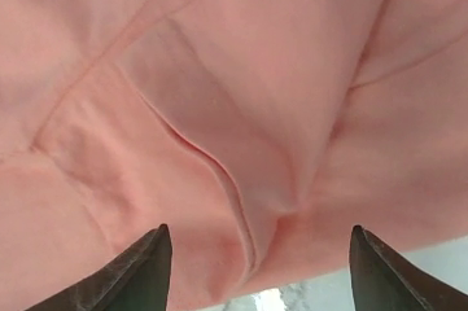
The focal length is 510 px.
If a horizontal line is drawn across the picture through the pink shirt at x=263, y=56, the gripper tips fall below it.
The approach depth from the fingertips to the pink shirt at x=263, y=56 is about 3.5 inches.
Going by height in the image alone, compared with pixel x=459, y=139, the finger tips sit lower.
